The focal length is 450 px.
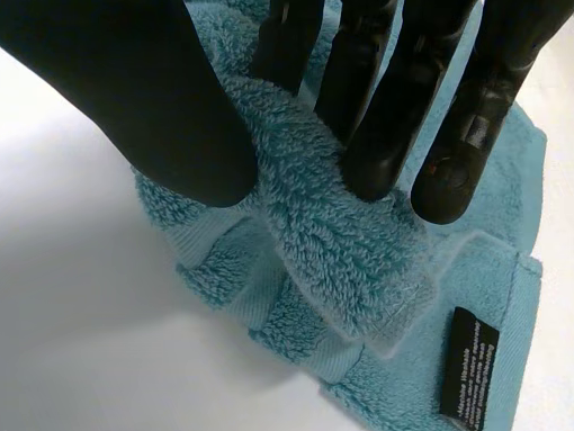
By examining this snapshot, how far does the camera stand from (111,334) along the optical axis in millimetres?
193

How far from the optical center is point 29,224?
0.192 metres

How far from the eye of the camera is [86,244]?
199 mm

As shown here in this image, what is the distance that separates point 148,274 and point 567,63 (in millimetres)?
576

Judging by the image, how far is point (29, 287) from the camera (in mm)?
187

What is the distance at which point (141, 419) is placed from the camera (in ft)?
0.619

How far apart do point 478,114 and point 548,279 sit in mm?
301

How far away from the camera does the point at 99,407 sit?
184 millimetres

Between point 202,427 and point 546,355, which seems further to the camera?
point 546,355

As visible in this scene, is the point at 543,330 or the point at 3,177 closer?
the point at 3,177

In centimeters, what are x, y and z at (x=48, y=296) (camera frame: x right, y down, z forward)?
(-9.9, 3.4, 18.8)

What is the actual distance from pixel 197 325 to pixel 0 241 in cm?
9.0

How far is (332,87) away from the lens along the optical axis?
0.142m

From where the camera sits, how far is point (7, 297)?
183 millimetres

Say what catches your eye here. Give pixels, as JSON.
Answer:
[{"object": "black label", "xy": [467, 374]}]

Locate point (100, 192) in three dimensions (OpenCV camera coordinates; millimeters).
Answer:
(-86, -10, 207)

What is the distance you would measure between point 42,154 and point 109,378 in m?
0.103

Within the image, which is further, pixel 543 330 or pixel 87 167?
pixel 543 330
